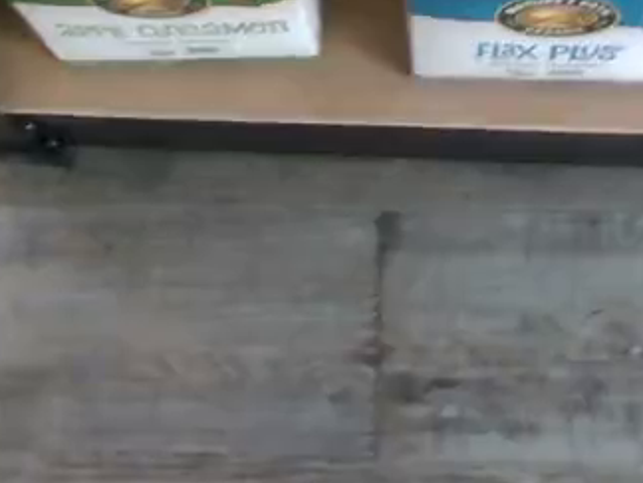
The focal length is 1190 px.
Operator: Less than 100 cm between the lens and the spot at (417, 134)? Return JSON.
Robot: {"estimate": true}
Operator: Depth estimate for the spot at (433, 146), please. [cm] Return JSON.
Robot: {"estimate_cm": 61.3}
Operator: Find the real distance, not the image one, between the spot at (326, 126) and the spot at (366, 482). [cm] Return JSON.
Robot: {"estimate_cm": 18.7}
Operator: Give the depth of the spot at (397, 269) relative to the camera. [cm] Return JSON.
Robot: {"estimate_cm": 64.1}
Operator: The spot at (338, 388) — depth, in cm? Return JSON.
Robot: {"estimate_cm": 63.4}
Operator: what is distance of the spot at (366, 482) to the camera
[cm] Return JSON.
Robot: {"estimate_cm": 62.4}
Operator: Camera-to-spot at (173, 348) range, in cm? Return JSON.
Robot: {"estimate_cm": 64.8}
